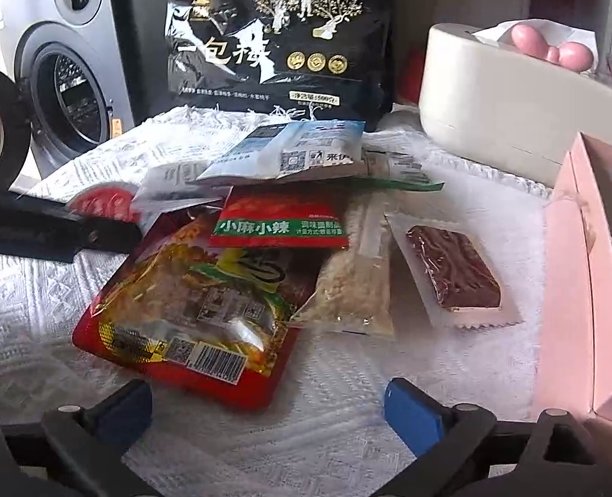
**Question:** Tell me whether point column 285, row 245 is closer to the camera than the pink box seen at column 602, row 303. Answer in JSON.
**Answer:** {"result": false}

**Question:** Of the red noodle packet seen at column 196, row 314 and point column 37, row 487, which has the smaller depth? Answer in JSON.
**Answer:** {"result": "point column 37, row 487"}

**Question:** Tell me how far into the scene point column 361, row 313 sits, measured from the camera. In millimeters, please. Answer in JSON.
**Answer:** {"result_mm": 165}

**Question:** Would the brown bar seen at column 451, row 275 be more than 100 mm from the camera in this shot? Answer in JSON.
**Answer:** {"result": true}

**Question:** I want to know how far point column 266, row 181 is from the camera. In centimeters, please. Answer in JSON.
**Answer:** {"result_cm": 20.4}

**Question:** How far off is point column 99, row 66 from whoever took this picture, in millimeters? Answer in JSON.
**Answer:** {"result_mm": 771}

